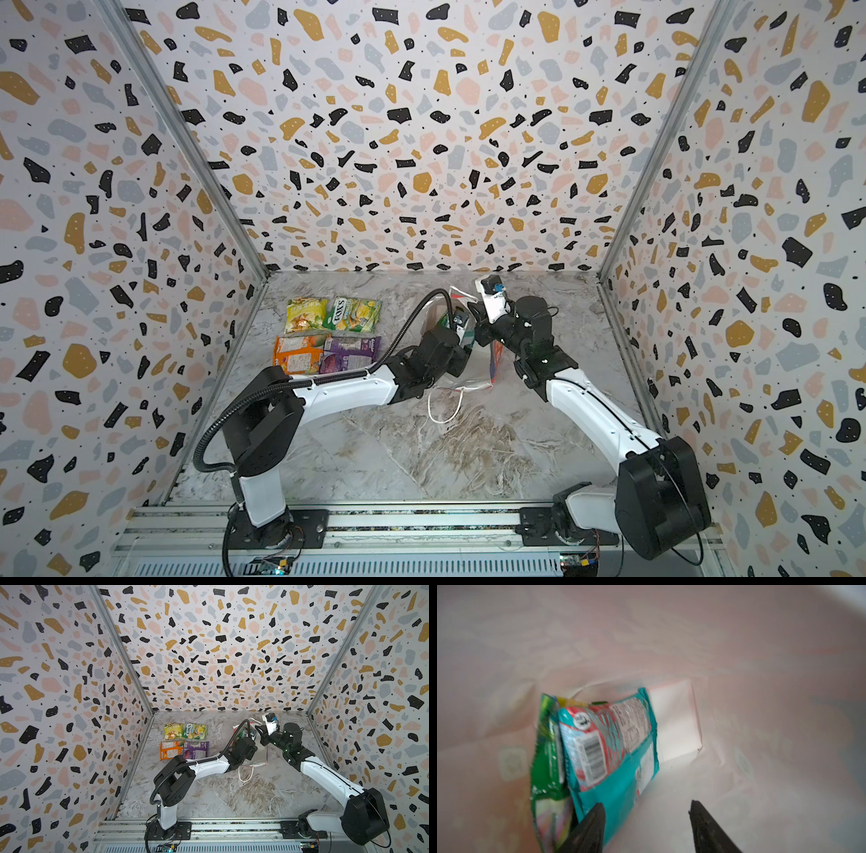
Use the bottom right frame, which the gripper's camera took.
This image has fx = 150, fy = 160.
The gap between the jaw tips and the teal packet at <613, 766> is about two inches.
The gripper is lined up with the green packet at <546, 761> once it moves three inches left and one inch up.
